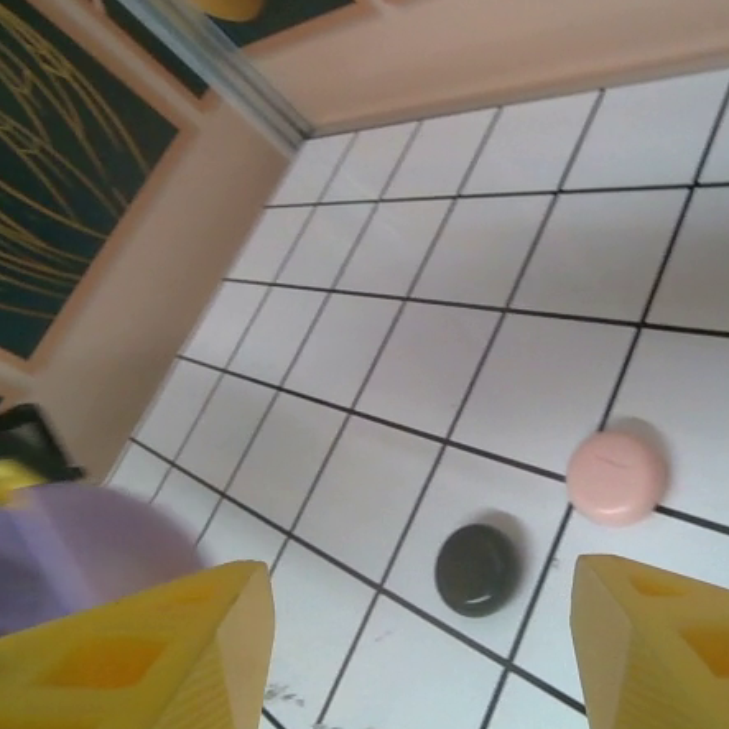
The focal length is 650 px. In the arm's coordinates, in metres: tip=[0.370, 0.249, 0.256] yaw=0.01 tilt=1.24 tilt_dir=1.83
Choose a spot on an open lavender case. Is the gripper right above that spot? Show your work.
Open lavender case: at (30, 560)
Where the gripper would land: right of the picture
Error right in the picture ≈ -0.044 m
Error up in the picture ≈ 0.004 m
Picture right, in the arm's axes = (cos(yaw), sin(yaw)) = (cos(0.01), sin(0.01)) = (1.000, 0.010)
Picture up, in the arm's axes = (-sin(yaw), cos(yaw)) = (-0.010, 1.000)
Move = error right × picture right + error up × picture up = -0.044 × (1.000, 0.010) + 0.004 × (-0.010, 1.000) = (-0.044, 0.004) m
Goal = tip + move = (0.370, 0.249) + (-0.044, 0.004) = (0.326, 0.253) m
Distance to move = √((-0.044)² + 0.004²) = 0.044 m
Lined up (within 0.02 m)? 0.044 ≥ 0.02, so no
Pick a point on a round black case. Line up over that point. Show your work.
Round black case: at (478, 568)
Where the gripper would land: right of the picture
Error right in the picture ≈ -0.116 m
Error up in the picture ≈ 0.100 m
Picture right, in the arm's axes = (cos(yaw), sin(yaw)) = (cos(0.01), sin(0.01)) = (1.000, 0.010)
Picture up, in the arm's axes = (-sin(yaw), cos(yaw)) = (-0.010, 1.000)
Move = error right × picture right + error up × picture up = -0.116 × (1.000, 0.010) + 0.100 × (-0.010, 1.000) = (-0.117, 0.099) m
Goal = tip + move = (0.370, 0.249) + (-0.117, 0.099) = (0.253, 0.348) m
Distance to move = √((-0.117)² + 0.099²) = 0.153 m
Lined up to begin with (within 0.02 m)? 0.153 ≥ 0.02, so no
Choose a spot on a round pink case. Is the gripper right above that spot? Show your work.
Round pink case: at (617, 474)
Where the gripper would land: right of the picture
Error right in the picture ≈ -0.031 m
Error up in the picture ≈ 0.126 m
Picture right, in the arm's axes = (cos(yaw), sin(yaw)) = (cos(0.01), sin(0.01)) = (1.000, 0.010)
Picture up, in the arm's axes = (-sin(yaw), cos(yaw)) = (-0.010, 1.000)
Move = error right × picture right + error up × picture up = -0.031 × (1.000, 0.010) + 0.126 × (-0.010, 1.000) = (-0.032, 0.126) m
Goal = tip + move = (0.370, 0.249) + (-0.032, 0.126) = (0.338, 0.375) m
Distance to move = √((-0.032)² + 0.126²) = 0.130 m
Lined up (within 0.02 m)? 0.130 ≥ 0.02, so no
